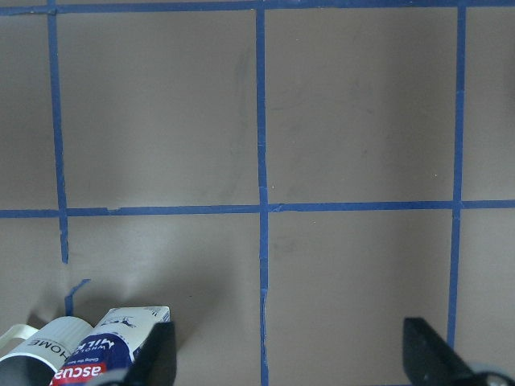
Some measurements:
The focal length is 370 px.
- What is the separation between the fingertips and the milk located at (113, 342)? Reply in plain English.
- From the fingertips, the distance to the milk located at (113, 342) comes to 28.3 cm.
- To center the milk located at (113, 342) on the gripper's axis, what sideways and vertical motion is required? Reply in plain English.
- Aligning the claw with the milk located at (113, 342) in the end effector's frame takes 15.9 cm to the left and 11.6 cm down.
